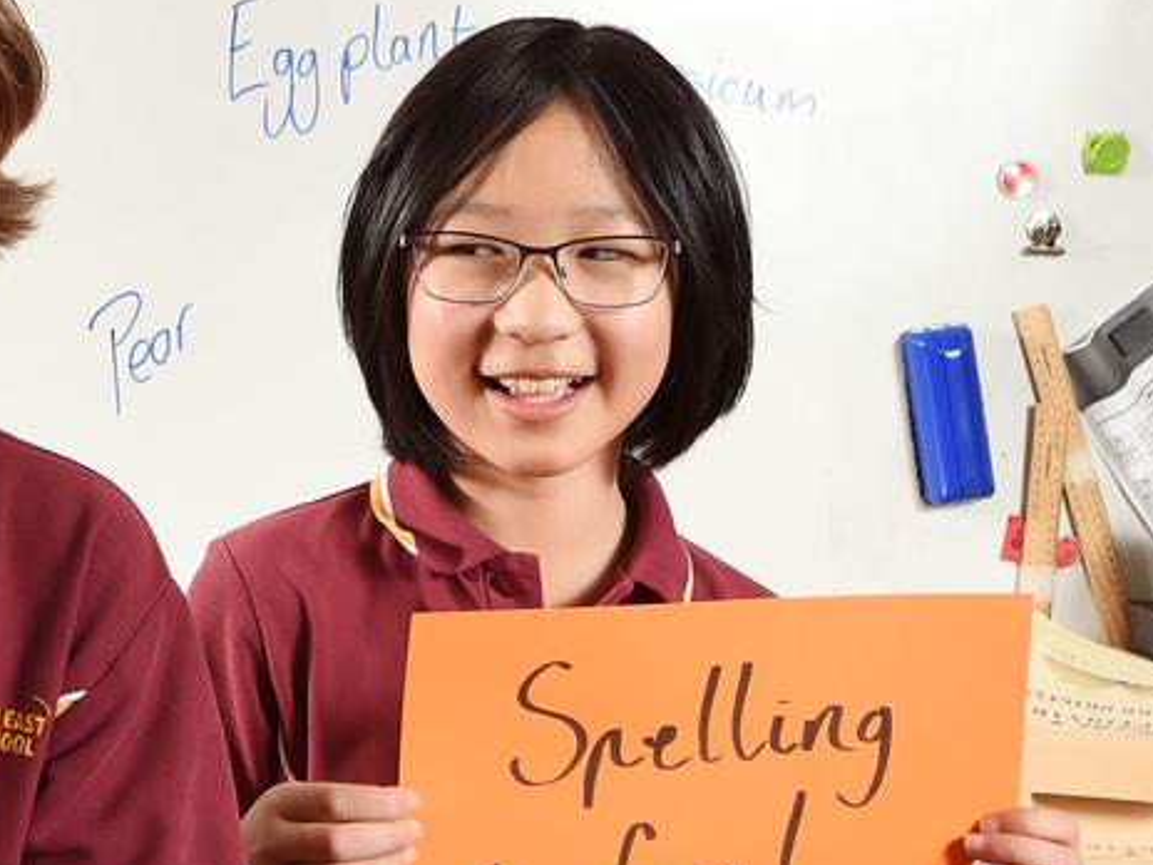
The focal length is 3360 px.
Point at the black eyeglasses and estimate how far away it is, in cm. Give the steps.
Pixel: (567, 262)
Opposite edges: (413, 264), (664, 269)
Size in pixels = √((664 − 413)² + (269 − 264)²) = 251 px
Real size ≈ 12.6 cm
Depth = focal length × real size ÷ size in pixels = 3360 × 12.6 ÷ 251 = 168.7 cm
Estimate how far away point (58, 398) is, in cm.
265.2
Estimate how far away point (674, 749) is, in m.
1.71
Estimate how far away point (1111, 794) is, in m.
2.30
